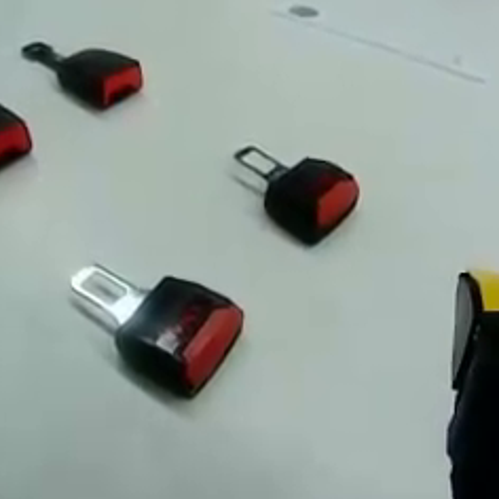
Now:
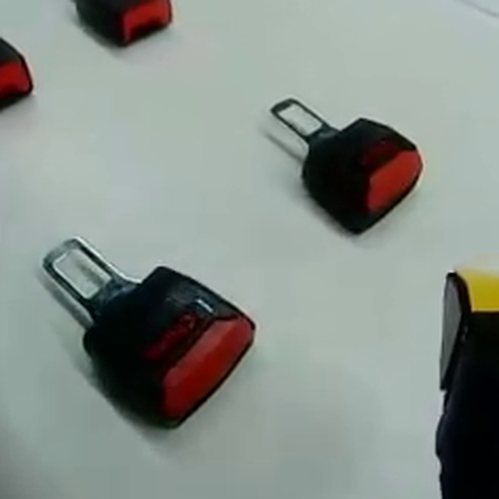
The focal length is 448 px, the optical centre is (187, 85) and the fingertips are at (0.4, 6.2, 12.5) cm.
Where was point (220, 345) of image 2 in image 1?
[221, 328]
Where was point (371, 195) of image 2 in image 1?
[319, 216]
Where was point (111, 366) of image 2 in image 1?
[139, 353]
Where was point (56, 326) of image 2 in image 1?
[88, 335]
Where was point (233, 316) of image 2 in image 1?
[227, 305]
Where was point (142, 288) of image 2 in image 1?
[154, 294]
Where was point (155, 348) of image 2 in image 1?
[171, 335]
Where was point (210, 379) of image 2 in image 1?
[215, 356]
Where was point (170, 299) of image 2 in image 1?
[178, 298]
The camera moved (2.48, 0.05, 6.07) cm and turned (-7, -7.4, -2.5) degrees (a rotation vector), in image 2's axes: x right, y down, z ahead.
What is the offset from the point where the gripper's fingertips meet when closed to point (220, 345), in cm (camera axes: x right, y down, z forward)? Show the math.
In image 1: (221, 328)
Lens distortion: significant, but it mostly cancels in the depth
Corrected for the turn = (221, 328) rotated by (7, 7.4, 2.5) degrees = (267, 267)
Disparity in y = 267 - 345 = -78 px
Pixels from centre = 267 - 85 = 182 px
Depth = (focal length * move down - pixels from centre * move ahead) / disparity = (448 * 0.05 - 182 * 6.07) / (-78) = (22.4 - 1104.74) / (-78) = -1082.34 / (-78) = 13.9 cm
Right of the camera ~ 1.2 cm
Down from the camera ~ 9.2 cm
Offset = (right, down, depth) - fingertips = (1.2, 9.2, 13.9) - (0.4, 6.2, 12.5) = (0.8, 3.0, 1.4) cm
Would closing now pinch that exact spot? no
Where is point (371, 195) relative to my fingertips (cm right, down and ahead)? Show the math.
In image 1: (319, 216)
Lens distortion: significant, but it mostly cancels in the depth
Corrected for the turn = (319, 216) rotated by (7, 7.4, 2.5) degrees = (375, 170)
Disparity in y = 170 - 195 = -25 px
Pixels from centre = 170 - 85 = 85 px
Depth = (focal length * move down - pixels from centre * move ahead) / disparity = (448 * 0.05 - 85 * 6.07) / (-25) = (22.4 - 515.95) / (-25) = -493.55 / (-25) = 19.7 cm
Right of the camera ~ 8.8 cm
Down from the camera ~ 5.3 cm
Offset = (right, down, depth) - fingertips = (8.8, 5.3, 19.7) - (0.4, 6.2, 12.5) = (8.4, -0.9, 7.2) cm
Would closing now pinch that exact spot? no
